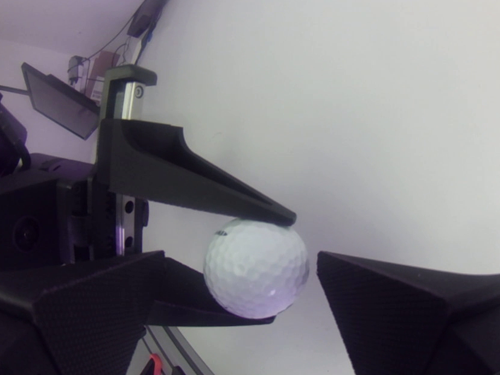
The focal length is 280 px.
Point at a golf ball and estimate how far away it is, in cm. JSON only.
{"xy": [255, 266], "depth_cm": 9.5}
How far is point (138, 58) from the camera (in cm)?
87.9
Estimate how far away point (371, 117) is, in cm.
21.2
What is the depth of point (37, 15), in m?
1.118
